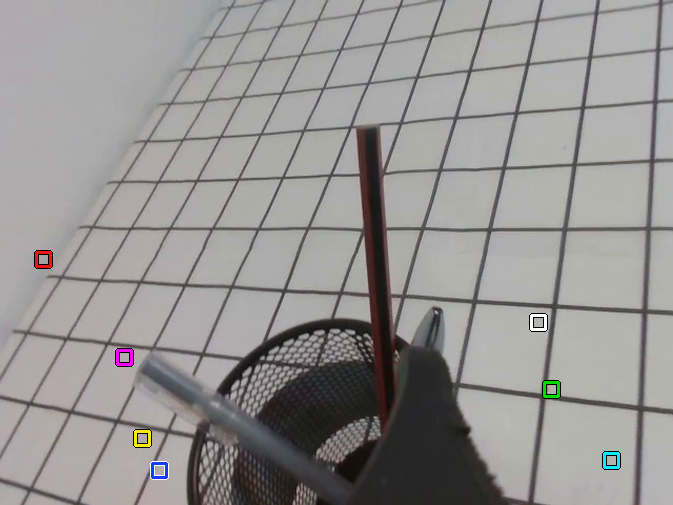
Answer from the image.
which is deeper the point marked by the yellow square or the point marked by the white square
The point marked by the yellow square
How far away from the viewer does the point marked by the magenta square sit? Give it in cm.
About 39.0 cm
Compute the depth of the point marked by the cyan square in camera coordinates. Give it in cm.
About 25.1 cm
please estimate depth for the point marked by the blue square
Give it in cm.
About 33.1 cm
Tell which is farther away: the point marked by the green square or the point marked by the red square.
The point marked by the red square
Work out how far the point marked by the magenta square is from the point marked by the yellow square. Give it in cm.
About 6.2 cm
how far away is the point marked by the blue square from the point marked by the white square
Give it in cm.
About 20.5 cm
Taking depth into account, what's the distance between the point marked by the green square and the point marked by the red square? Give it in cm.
About 36.4 cm
